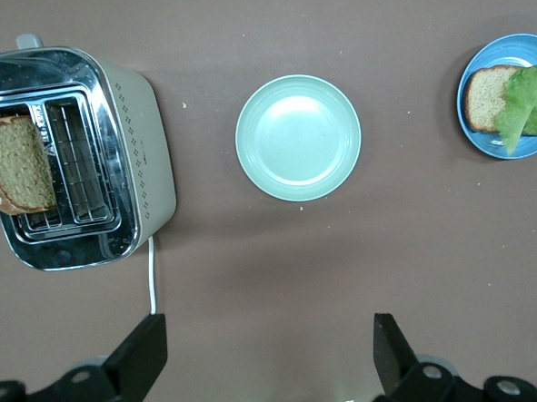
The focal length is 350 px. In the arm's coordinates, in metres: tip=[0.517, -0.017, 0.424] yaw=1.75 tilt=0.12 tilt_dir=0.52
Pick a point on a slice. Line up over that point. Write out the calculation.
Slice: at (27, 192)
Going straight down, the gripper lands at: (277, 175)
Gap right in the picture ≈ -0.269 m
Gap up in the picture ≈ 0.019 m, ignoring height (the point only appears below the landing spot because of the viewpoint)
Picture right, in the arm's axes = (cos(yaw), sin(yaw)) = (cos(1.75), sin(1.75)) = (-0.178, 0.984)
Picture up, in the arm's axes = (-sin(yaw), cos(yaw)) = (-0.984, -0.178)
Move = gap right × picture right + gap up × picture up = -0.269 × (-0.178, 0.984) + 0.019 × (-0.984, -0.178) = (0.029, -0.268) m
Goal = tip + move = (0.517, -0.017) + (0.029, -0.268) = (0.546, -0.285) m
Length of the move = √(0.029² + (-0.268)²) = 0.270 m
Lined up before moving (within 0.02 m)? 0.270 ≥ 0.02, so no
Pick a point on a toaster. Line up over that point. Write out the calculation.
Toaster: at (94, 111)
Going straight down, the gripper lands at: (277, 175)
Gap right in the picture ≈ -0.196 m
Gap up in the picture ≈ 0.105 m
Picture right, in the arm's axes = (cos(yaw), sin(yaw)) = (cos(1.75), sin(1.75)) = (-0.178, 0.984)
Picture up, in the arm's axes = (-sin(yaw), cos(yaw)) = (-0.984, -0.178)
Move = gap right × picture right + gap up × picture up = -0.196 × (-0.178, 0.984) + 0.105 × (-0.984, -0.178) = (-0.068, -0.212) m
Goal = tip + move = (0.517, -0.017) + (-0.068, -0.212) = (0.449, -0.229) m
Length of the move = √((-0.068)² + (-0.212)²) = 0.223 m
Lined up before moving (within 0.02 m)? 0.223 ≥ 0.02, so no
